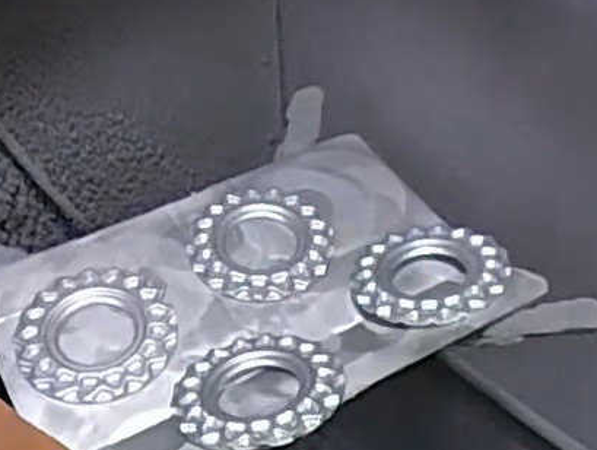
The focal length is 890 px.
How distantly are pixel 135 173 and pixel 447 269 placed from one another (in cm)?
58.8

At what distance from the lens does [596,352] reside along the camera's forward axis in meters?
1.273

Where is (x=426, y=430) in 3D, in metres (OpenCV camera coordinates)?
(0.214, 0.343, 1.493)

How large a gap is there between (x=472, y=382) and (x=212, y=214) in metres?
0.576

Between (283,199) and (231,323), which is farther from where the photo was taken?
(283,199)

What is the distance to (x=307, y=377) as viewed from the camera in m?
0.867

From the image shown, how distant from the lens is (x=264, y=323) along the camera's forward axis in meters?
0.962

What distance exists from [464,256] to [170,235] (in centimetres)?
34.2

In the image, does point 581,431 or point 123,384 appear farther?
point 581,431

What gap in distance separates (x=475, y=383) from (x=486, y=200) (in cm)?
29.6

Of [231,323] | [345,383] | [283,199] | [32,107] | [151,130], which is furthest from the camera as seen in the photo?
[151,130]

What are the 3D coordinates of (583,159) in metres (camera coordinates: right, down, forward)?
(0.373, -0.085, 1.187)

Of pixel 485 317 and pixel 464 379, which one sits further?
pixel 464 379

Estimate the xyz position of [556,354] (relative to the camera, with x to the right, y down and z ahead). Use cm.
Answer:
(37.6, 18.9, 131.2)

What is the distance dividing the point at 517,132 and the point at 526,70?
116 millimetres

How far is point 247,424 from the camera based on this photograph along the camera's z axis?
2.658 ft

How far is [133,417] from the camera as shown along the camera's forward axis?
0.872m

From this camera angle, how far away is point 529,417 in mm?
1366

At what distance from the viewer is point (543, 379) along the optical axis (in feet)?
4.387

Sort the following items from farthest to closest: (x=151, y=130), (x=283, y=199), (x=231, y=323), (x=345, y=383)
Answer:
(x=151, y=130) → (x=283, y=199) → (x=231, y=323) → (x=345, y=383)

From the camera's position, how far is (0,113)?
1174mm

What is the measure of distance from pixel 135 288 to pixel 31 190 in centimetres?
34.0

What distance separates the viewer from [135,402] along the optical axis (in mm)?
886
